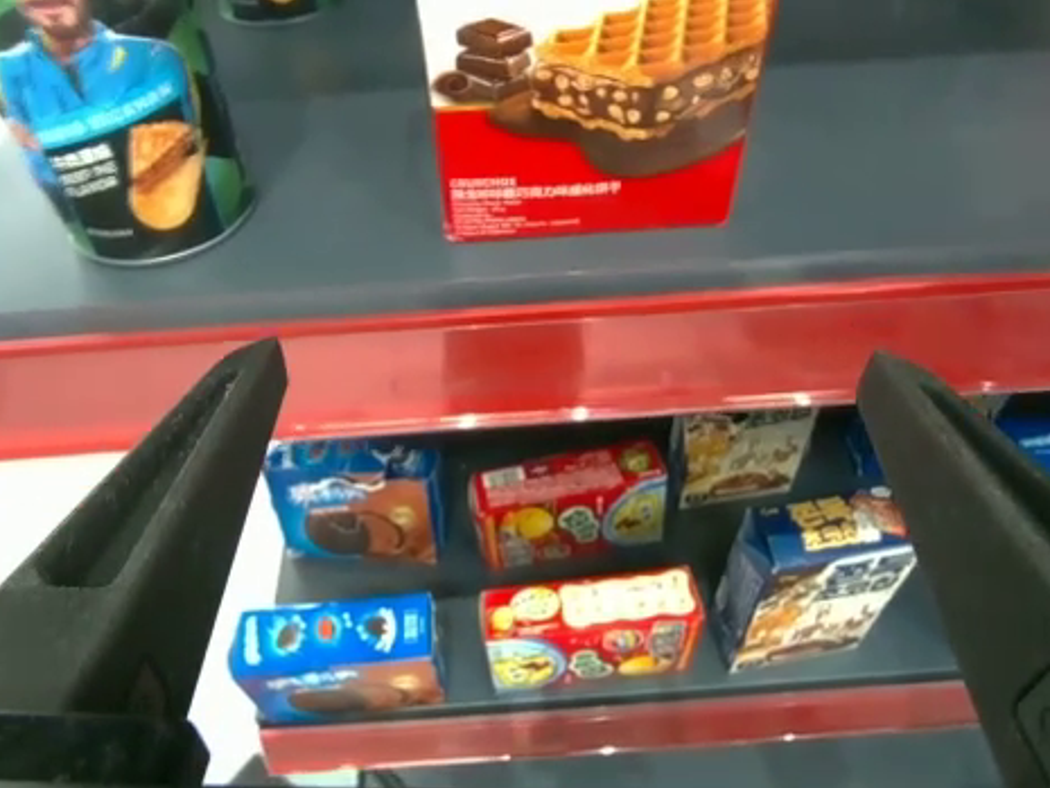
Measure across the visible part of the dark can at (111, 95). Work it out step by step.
Actual size ≈ 6.2 cm
Edge pixels: (23, 148), (203, 40)
Size in pixels = √((203 - 23)² + (148 - 40)²) = 210 px
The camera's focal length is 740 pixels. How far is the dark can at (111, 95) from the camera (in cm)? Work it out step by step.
Depth = focal length · actual size / size in pixels = 740 · 6.2 / 210 = 21.8 cm
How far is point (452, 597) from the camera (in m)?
0.564
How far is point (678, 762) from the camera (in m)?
0.532
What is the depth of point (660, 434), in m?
0.580
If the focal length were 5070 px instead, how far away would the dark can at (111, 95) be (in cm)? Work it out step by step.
Depth = focal length · actual size / size in pixels = 5070 · 6.2 / 210 = 149.7 cm
